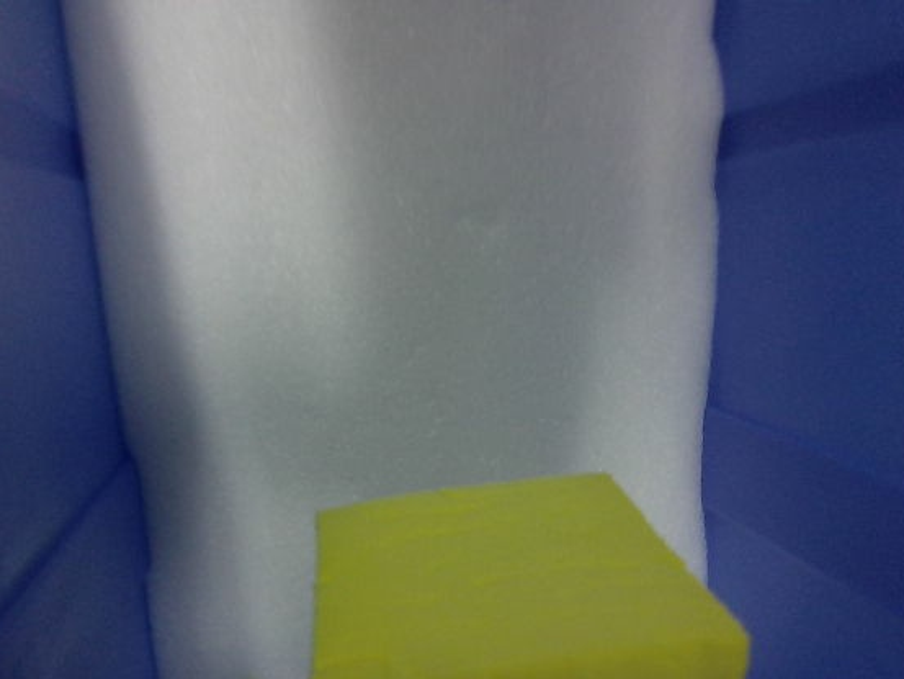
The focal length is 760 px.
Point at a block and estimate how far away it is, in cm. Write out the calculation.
Pixel: (515, 630)
Edges: (314, 629), (742, 629)
Size in the image = 742 - 314 = 428 px
Physical size ≈ 6.5 cm
Depth = focal length · physical size / size in the image = 760 · 6.5 / 428 = 11.5 cm
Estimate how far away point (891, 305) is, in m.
0.163
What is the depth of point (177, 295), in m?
0.204
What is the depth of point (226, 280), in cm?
20.6
